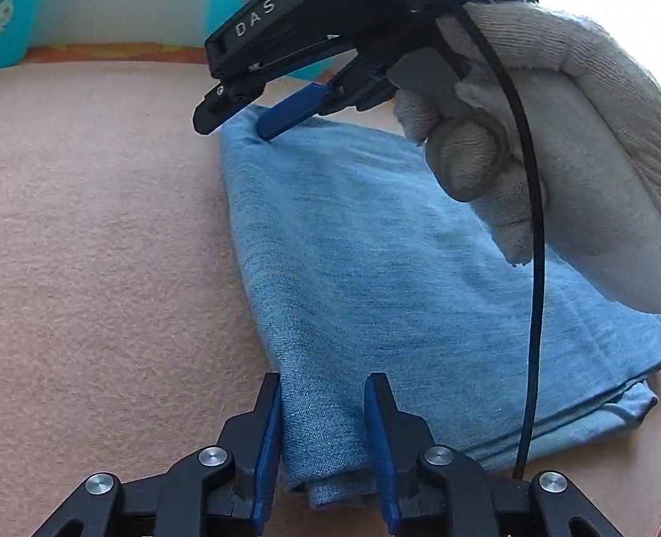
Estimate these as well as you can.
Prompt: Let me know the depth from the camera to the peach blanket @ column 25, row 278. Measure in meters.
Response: The peach blanket @ column 25, row 278 sits about 0.126 meters away.

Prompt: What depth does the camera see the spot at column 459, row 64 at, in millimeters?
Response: 127 millimeters, roughly.

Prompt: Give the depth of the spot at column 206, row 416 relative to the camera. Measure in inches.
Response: Estimated at 5.0 inches.

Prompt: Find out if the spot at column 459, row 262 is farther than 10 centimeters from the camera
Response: yes

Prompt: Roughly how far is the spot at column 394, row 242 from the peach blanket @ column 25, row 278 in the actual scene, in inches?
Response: It's about 8.0 inches.

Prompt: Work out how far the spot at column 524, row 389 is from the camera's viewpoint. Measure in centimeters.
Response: About 19.2 centimeters from the camera.

